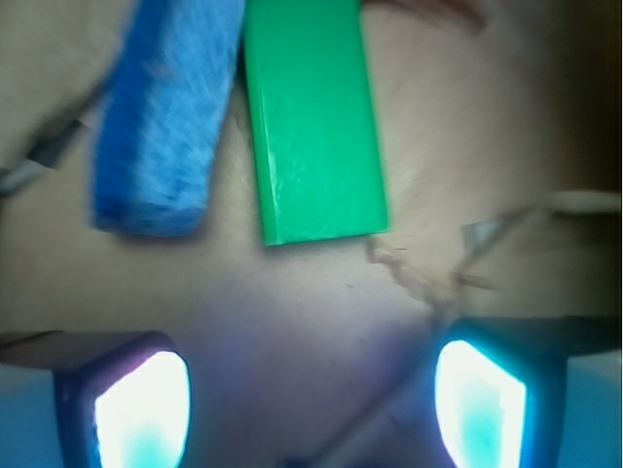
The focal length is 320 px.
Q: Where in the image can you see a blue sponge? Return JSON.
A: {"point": [164, 118]}
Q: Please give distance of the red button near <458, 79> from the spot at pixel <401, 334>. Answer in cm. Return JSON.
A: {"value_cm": null}
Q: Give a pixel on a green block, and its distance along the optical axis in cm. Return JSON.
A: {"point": [311, 122], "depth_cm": 7.2}
